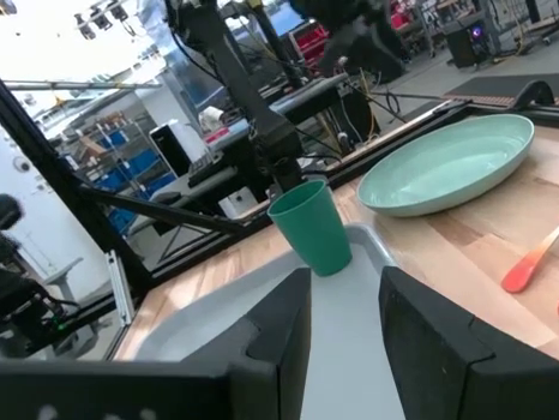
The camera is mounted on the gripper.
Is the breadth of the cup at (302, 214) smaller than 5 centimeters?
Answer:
Nope.
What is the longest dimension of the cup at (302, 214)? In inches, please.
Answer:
4.8
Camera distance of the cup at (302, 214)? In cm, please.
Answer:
45.1
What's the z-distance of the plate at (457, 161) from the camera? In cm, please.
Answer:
62.0
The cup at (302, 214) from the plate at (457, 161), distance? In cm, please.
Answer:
31.0
